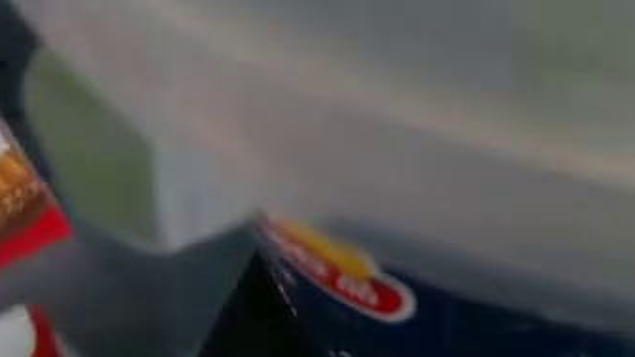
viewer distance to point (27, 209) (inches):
14.9
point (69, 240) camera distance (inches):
16.1
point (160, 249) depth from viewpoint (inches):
15.8
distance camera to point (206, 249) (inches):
15.7
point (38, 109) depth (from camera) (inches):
16.2
